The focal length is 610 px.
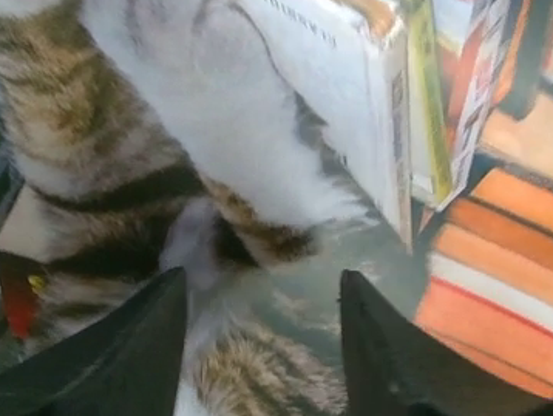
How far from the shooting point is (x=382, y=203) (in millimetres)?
159

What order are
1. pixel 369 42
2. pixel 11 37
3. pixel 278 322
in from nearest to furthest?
pixel 11 37 < pixel 369 42 < pixel 278 322

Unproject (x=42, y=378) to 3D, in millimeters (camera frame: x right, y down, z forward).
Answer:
(-32, 23, 82)

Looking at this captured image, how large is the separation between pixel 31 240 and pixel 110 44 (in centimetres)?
4.7

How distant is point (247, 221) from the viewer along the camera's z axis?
0.492 feet

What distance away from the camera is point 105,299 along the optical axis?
0.479ft

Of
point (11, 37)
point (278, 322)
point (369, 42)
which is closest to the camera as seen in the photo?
point (11, 37)

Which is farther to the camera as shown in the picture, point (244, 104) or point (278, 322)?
point (278, 322)

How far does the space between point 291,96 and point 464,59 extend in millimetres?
47

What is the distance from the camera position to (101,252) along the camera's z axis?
0.464ft

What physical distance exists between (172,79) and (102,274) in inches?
1.92

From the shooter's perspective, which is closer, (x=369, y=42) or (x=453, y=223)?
(x=369, y=42)

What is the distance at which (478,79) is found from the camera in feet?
0.508

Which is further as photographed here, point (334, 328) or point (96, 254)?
point (334, 328)

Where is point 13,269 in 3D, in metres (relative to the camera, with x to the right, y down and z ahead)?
(-0.059, 0.014, 0.136)

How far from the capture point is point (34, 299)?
0.462 feet

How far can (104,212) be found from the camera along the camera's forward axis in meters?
0.138

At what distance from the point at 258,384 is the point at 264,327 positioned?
0.060 feet

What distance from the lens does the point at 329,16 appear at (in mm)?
133

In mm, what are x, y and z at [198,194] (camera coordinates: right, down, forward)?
(-18, -3, 143)

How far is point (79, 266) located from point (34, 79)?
1.72 inches

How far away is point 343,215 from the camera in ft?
0.514

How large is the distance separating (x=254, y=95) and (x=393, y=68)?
1.36 inches
